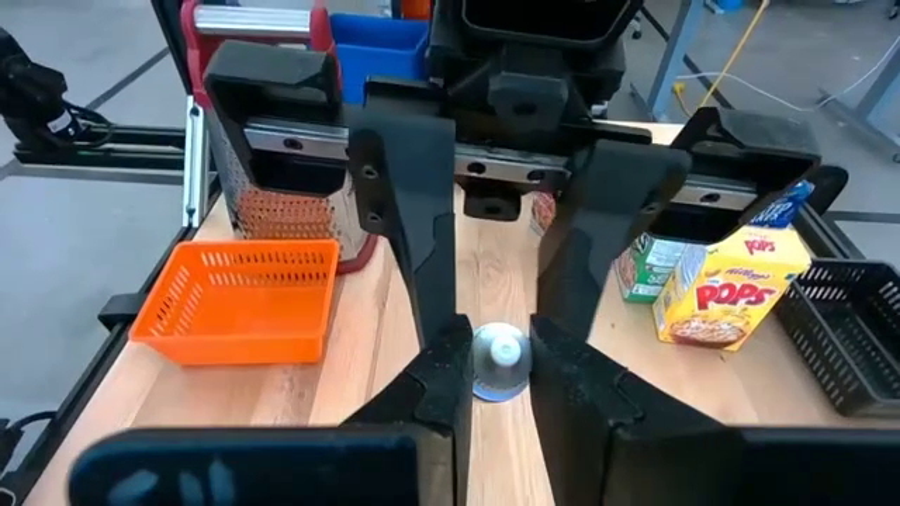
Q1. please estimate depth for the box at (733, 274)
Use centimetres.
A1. 35.9 centimetres

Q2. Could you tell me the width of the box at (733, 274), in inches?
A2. 3.6 inches

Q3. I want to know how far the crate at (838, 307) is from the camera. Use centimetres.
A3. 46.5 centimetres

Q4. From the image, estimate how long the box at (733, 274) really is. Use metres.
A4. 0.130 metres

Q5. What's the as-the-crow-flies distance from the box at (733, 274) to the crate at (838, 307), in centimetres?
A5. 21.0 centimetres

